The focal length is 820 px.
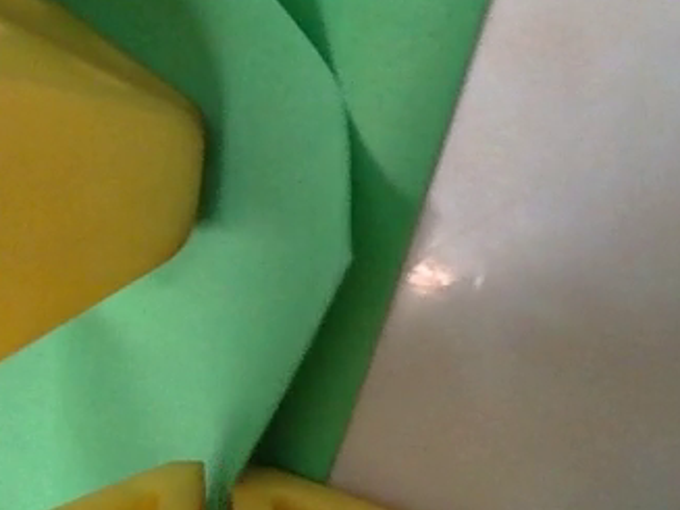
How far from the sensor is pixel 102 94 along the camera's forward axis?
69 millimetres

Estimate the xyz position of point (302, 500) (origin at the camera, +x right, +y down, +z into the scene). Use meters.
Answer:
(-0.004, 0.024, 0.082)

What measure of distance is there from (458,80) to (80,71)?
0.033 metres

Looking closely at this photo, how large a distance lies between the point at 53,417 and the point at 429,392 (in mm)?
63

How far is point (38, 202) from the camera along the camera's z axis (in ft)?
0.218

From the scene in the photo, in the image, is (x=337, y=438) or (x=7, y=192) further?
(x=337, y=438)

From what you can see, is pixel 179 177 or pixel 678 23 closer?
pixel 678 23

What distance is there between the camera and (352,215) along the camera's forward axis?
0.078m

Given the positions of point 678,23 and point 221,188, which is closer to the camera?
point 678,23

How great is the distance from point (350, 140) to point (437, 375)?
23 mm

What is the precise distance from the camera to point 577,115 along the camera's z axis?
64 mm

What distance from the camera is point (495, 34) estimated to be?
6.6 cm

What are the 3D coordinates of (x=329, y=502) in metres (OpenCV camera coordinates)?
(-0.001, 0.024, 0.082)

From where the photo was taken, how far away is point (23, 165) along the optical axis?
0.064 meters

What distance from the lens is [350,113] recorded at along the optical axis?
0.075 m

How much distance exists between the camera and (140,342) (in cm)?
9.8

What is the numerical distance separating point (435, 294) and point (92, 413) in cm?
5.6

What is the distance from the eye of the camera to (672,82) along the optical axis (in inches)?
2.36

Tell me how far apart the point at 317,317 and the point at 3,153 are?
3.4cm

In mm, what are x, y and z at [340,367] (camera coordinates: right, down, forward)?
(0, 11, 83)
